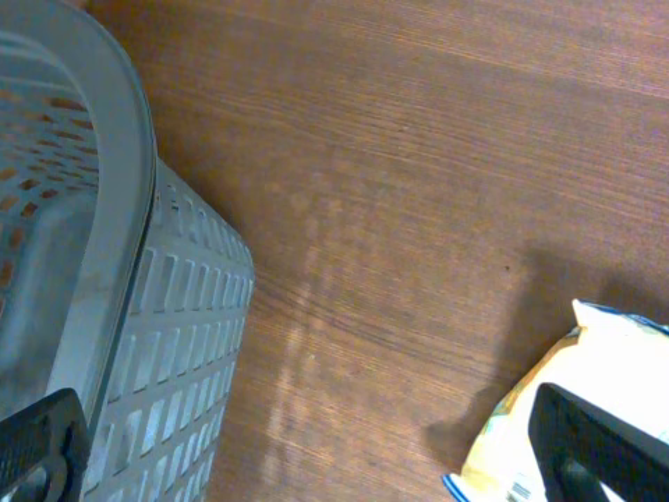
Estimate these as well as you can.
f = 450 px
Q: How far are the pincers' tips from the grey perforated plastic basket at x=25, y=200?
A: 42.7 centimeters
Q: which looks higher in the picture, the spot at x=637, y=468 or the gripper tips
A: the gripper tips
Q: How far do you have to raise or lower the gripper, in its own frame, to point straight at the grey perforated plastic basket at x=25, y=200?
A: 6.9 centimeters down
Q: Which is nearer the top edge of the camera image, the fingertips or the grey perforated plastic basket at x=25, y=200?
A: the grey perforated plastic basket at x=25, y=200
